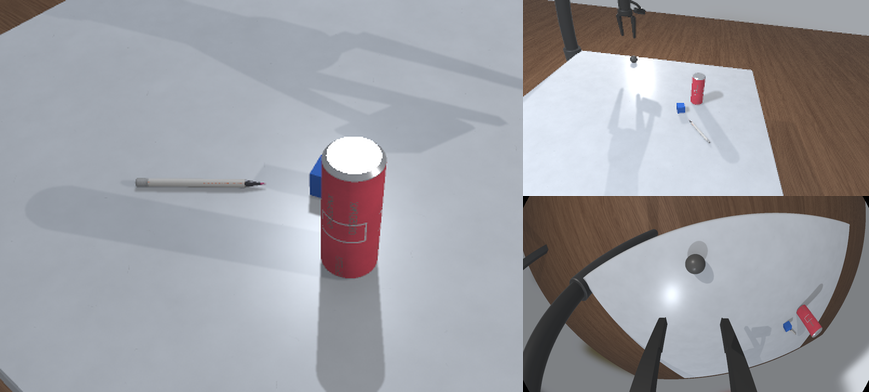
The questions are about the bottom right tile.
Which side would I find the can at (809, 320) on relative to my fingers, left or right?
right
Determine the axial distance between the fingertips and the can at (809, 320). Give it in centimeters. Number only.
8.3
